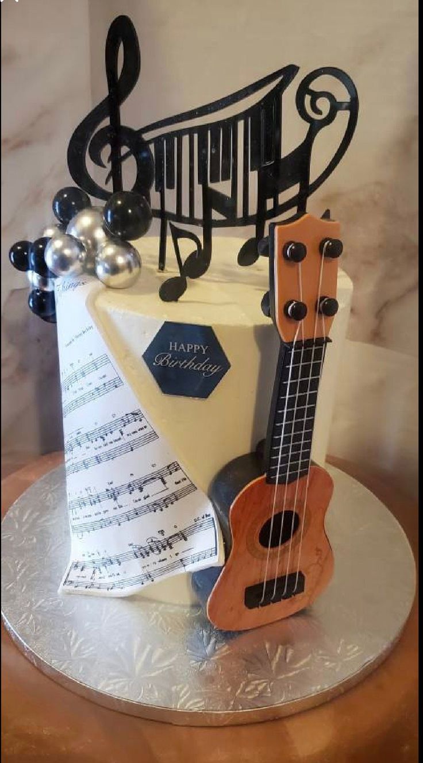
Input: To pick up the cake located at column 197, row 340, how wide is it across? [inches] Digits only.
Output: 8.5
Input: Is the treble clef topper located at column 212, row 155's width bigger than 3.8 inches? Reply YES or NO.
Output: YES
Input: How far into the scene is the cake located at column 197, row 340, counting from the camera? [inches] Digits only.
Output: 27.1
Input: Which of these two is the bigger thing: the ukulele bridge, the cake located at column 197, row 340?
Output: cake
